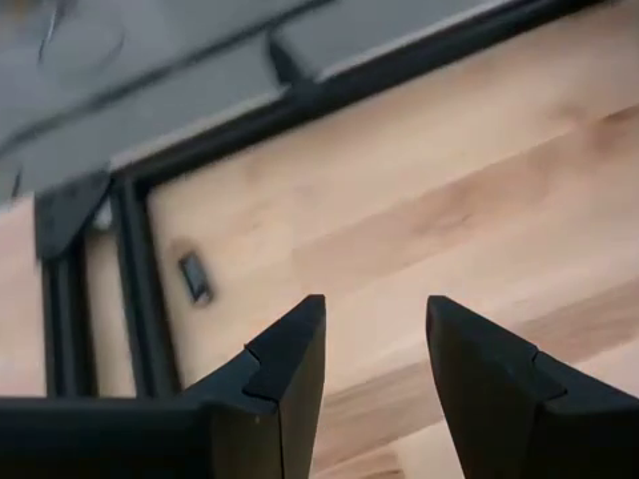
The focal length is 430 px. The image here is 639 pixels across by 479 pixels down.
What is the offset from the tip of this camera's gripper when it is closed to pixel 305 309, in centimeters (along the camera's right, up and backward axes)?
(-1.8, 0.5, 1.4)

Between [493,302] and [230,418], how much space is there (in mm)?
238

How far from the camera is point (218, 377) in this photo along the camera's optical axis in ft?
0.214

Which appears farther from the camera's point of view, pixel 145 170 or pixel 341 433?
pixel 145 170

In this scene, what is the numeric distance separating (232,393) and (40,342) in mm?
294

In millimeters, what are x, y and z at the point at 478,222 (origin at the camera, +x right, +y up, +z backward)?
(102, 11, -272)

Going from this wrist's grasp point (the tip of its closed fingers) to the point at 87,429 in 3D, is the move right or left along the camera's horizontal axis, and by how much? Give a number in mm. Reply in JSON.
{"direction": "left", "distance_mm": 34}

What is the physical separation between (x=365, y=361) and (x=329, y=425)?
41 mm

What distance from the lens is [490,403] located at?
70 mm

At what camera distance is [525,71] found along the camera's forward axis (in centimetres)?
31.4

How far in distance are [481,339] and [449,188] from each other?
0.224 m

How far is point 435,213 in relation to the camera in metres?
0.281

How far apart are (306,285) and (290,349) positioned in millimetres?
207

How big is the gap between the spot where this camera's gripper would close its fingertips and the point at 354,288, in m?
0.164

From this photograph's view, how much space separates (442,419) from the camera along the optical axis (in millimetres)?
229

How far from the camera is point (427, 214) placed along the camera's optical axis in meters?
0.282

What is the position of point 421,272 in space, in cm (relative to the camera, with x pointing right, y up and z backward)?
(6.4, -2.0, -26.7)

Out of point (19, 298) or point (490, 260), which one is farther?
point (19, 298)

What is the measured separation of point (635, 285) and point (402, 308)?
13.2 centimetres

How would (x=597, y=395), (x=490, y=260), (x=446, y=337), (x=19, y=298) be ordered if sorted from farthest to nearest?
(x=19, y=298)
(x=490, y=260)
(x=446, y=337)
(x=597, y=395)

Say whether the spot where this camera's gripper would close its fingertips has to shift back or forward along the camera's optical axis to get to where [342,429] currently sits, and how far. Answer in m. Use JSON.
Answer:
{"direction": "forward", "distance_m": 0.129}

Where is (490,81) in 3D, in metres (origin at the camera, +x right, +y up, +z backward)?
(0.128, 0.118, -0.317)

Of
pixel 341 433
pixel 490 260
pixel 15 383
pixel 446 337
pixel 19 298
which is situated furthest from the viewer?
pixel 19 298

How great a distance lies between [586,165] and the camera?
271 millimetres

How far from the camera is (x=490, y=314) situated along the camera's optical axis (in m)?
0.246

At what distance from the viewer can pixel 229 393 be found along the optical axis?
0.199ft

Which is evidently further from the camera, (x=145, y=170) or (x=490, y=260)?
(x=145, y=170)
